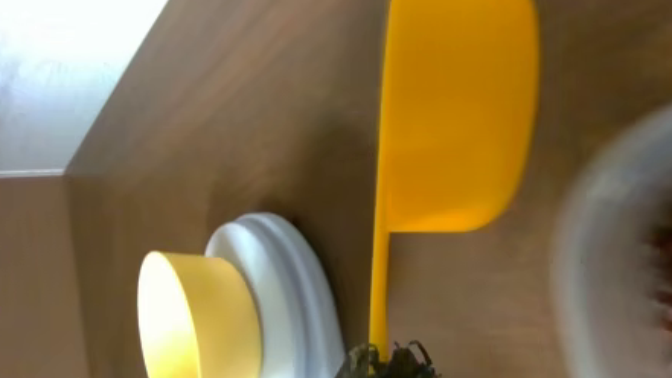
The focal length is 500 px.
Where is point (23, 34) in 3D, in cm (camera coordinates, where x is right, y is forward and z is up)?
(-33.3, 56.5, 16.6)

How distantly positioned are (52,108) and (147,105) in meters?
0.241

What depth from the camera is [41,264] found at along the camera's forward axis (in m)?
1.014

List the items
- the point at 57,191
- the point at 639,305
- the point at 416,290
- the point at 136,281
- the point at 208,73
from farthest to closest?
the point at 57,191 > the point at 136,281 > the point at 208,73 > the point at 416,290 > the point at 639,305

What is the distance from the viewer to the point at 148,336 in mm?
381

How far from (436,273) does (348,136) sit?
102 millimetres

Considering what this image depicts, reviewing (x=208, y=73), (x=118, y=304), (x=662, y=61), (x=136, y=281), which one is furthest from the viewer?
(x=118, y=304)

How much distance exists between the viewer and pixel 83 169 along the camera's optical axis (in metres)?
0.932

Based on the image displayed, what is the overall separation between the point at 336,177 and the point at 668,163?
22.6 cm

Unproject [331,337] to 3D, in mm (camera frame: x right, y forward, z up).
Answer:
(-2, 305, -91)

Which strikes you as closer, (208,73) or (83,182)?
(208,73)

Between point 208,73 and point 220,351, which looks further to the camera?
point 208,73

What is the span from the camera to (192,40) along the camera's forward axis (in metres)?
0.497

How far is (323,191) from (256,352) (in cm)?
11.1

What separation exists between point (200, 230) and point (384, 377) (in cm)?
44.9

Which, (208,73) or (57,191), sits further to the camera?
(57,191)

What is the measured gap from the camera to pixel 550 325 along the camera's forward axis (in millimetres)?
200

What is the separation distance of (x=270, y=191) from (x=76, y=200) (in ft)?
2.435

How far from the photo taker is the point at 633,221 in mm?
115

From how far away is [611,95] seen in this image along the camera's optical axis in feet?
0.572

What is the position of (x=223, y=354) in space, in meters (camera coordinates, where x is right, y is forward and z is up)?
(-0.066, 0.299, -0.098)

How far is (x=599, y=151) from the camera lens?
179 mm

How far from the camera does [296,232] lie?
1.096 feet
